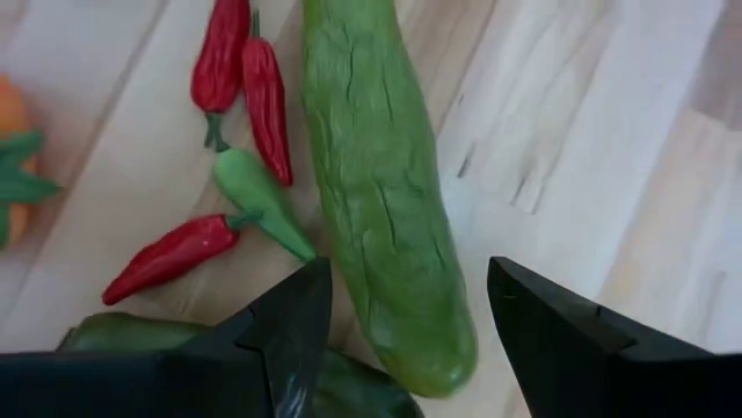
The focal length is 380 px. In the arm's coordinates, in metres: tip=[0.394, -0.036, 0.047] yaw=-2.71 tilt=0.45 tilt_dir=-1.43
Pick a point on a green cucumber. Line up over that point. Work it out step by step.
Green cucumber: at (377, 174)
Spot straight below the gripper: (407, 272)
Error right in the picture ≈ -0.009 m
Error up in the picture ≈ 0.031 m
Picture right, in the arm's axes = (cos(yaw), sin(yaw)) = (cos(-2.71), sin(-2.71)) = (-0.908, -0.418)
Picture up, in the arm's axes = (-sin(yaw), cos(yaw)) = (0.418, -0.908)
Move = error right × picture right + error up × picture up = -0.009 × (-0.908, -0.418) + 0.031 × (0.418, -0.908) = (0.021, -0.024) m
Goal = tip + move = (0.394, -0.036) + (0.021, -0.024) = (0.415, -0.060) m
Length of the move = √(0.021² + (-0.024)²) = 0.032 m
Lined up already (within 0.02 m)? 0.032 ≥ 0.02, so no
